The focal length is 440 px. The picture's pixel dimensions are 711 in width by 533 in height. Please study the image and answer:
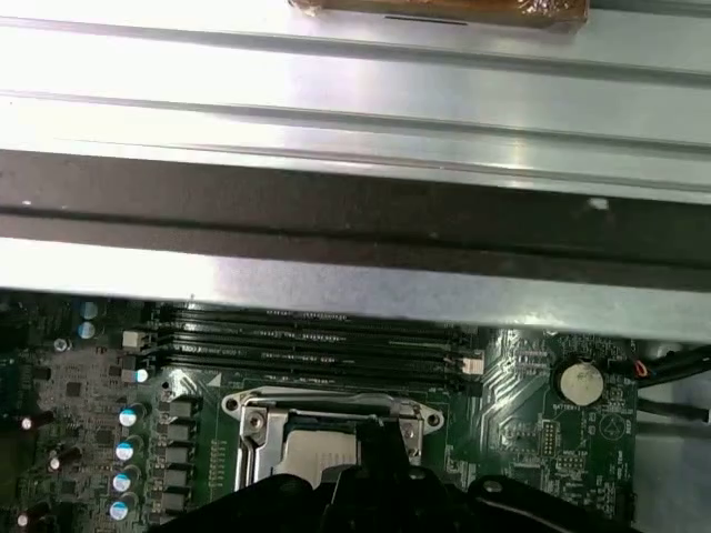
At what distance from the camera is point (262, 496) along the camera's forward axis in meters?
0.100

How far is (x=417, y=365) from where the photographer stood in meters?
0.204

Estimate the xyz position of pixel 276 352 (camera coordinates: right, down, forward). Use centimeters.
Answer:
(-3.6, 3.8, 20.5)

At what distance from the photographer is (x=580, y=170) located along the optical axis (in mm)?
236

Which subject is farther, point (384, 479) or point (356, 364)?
point (356, 364)

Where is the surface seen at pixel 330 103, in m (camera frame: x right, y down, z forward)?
(-0.012, -0.089, 0.234)

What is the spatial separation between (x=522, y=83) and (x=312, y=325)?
0.170 meters

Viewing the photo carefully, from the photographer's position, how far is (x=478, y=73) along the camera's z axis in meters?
0.235

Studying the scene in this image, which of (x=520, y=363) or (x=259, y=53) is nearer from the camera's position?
(x=520, y=363)

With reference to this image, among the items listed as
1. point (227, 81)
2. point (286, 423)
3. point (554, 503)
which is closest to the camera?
point (554, 503)

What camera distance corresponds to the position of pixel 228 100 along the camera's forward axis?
23.4 centimetres

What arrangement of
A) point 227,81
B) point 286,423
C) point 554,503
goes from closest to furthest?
point 554,503
point 286,423
point 227,81

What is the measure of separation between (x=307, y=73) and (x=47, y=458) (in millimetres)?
227

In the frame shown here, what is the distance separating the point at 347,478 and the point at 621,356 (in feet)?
0.532

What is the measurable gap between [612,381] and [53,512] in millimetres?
265

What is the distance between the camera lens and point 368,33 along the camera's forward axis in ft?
0.769

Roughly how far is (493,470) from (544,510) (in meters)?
0.116

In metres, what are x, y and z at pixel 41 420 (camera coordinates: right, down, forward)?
(-0.141, 0.068, 0.198)

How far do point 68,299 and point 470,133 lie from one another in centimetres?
21.7

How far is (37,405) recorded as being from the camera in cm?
20.4

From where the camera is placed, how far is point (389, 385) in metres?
0.204

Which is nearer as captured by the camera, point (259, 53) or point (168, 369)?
point (168, 369)

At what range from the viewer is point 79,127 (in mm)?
233
